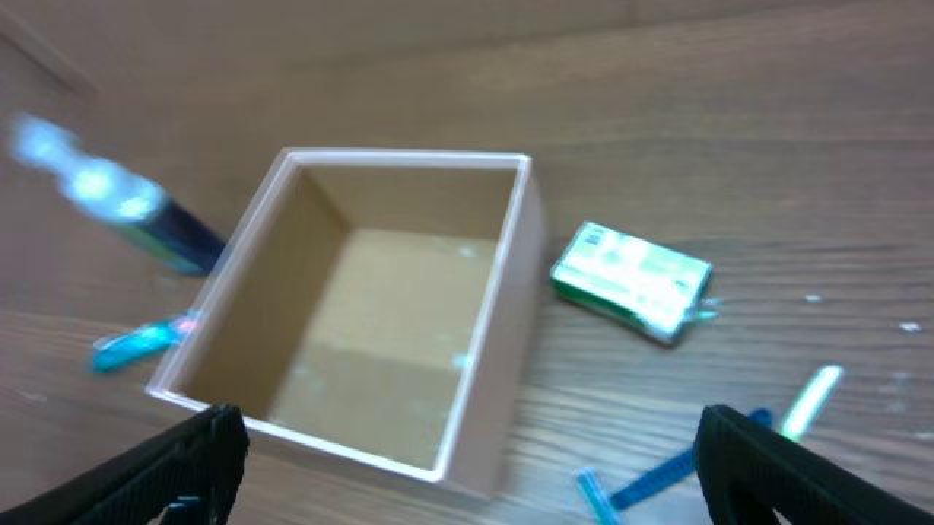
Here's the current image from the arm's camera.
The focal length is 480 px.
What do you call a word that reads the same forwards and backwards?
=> A palindrome
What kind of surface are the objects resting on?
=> They are on a brown surface that looks like wood.
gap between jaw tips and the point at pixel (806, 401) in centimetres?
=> roughly 27 centimeters
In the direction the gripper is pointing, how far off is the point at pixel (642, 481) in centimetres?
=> roughly 12 centimeters
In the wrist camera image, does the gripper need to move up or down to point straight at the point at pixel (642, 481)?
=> down
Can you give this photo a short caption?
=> Open box among scattered small items
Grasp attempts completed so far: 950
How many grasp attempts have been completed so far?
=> So far, 950 grasp attempts have been completed.
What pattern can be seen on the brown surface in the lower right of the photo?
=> It has streaky, wood-like grain lines running across it.
